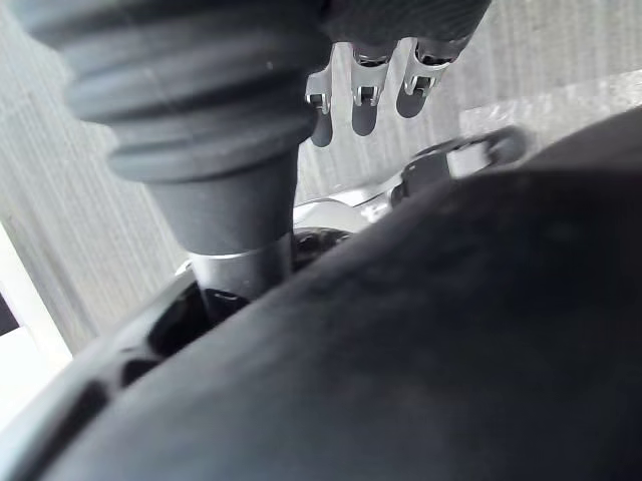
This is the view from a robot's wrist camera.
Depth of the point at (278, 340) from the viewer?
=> about 3.0 in
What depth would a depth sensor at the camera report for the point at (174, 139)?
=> about 2.2 in
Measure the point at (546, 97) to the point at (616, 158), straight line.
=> about 19.5 in
